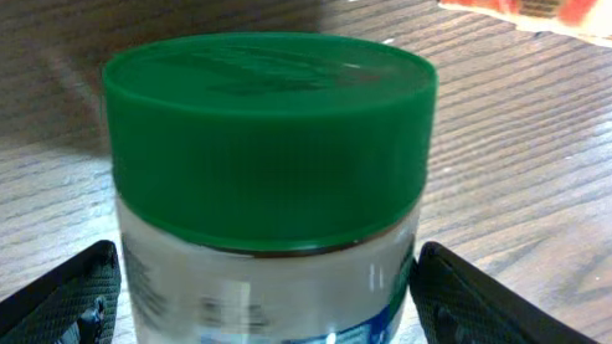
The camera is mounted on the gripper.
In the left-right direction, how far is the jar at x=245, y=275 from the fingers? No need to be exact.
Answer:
Roughly 2 millimetres to the left.
